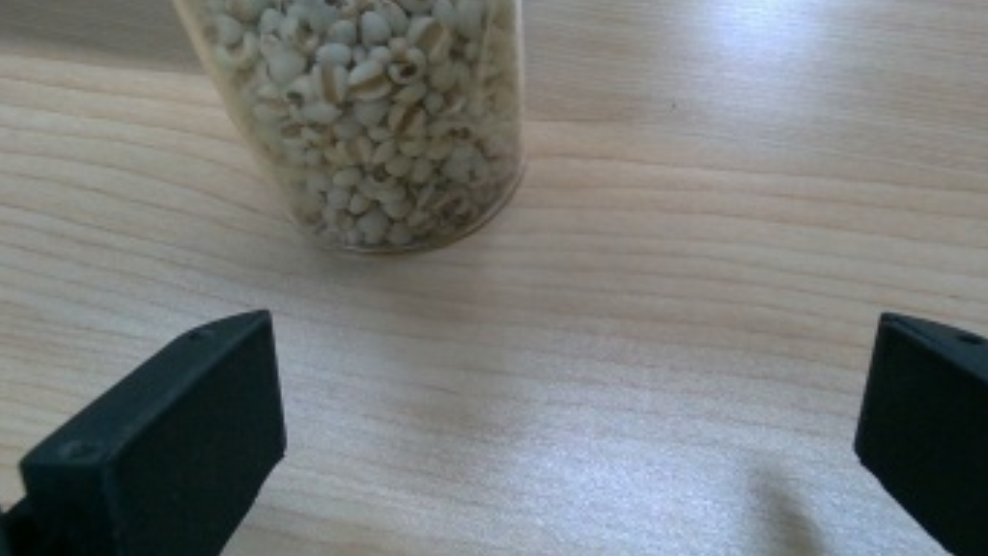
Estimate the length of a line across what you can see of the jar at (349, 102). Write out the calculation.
Actual size ≈ 5.9 cm
Endpoints: (224, 102), (520, 102)
Size in pixels = 520 - 224 = 296 px
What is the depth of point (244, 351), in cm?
7.8
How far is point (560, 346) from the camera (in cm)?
13.1
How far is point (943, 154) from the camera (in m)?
0.154
